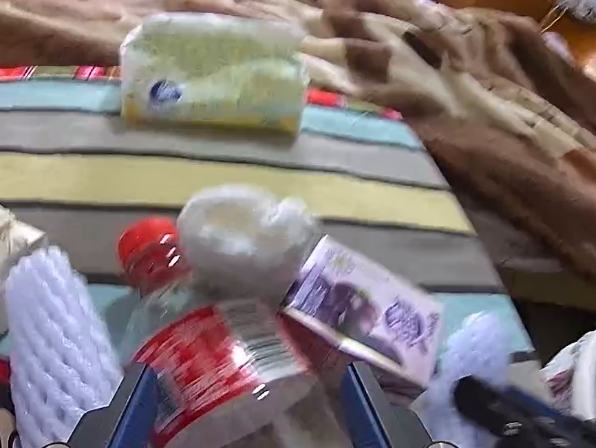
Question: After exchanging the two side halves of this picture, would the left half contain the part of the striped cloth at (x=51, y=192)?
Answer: no

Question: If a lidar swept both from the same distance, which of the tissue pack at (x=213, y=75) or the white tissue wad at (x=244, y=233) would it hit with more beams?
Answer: the tissue pack

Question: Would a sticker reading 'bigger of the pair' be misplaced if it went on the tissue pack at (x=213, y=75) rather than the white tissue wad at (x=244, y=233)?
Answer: no

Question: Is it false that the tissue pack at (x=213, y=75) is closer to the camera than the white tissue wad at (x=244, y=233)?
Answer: yes

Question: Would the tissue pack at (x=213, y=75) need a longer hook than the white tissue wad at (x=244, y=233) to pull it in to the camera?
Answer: yes

